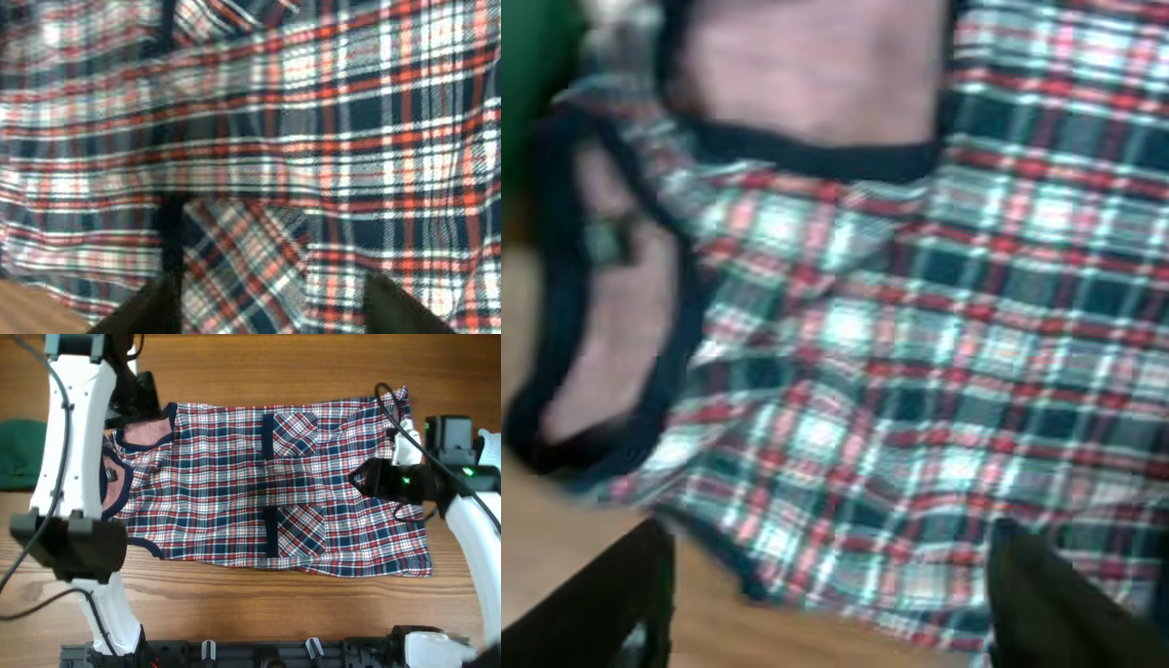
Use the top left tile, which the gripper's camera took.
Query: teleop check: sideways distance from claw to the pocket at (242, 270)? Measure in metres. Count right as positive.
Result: -0.027
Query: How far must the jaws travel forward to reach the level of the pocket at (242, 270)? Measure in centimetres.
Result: 13.7
